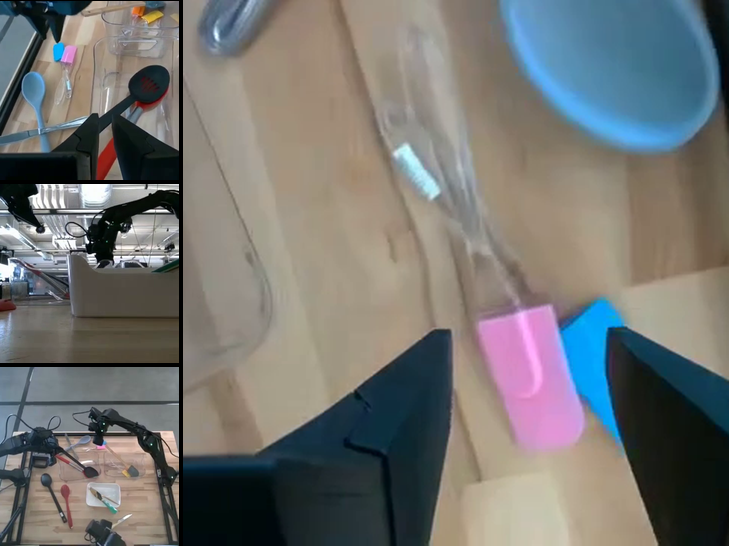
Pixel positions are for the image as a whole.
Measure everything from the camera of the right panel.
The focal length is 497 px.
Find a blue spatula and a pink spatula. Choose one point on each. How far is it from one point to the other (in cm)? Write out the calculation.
Blue spatula: pixel (593, 341), depth ≈ 19.5 cm
Pink spatula: pixel (528, 381), depth ≈ 19.6 cm
Gap in the image plane ≈ 3.0 cm
Depth gap = 19.6 - 19.5 = 0.1 cm
Straight-line distance = √(gap in the image plane² + depth gap²) = √(3.0² + 0.1²) = 3.0 cm
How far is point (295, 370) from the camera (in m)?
0.215
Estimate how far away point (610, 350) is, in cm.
10.9
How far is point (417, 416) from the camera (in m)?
0.073
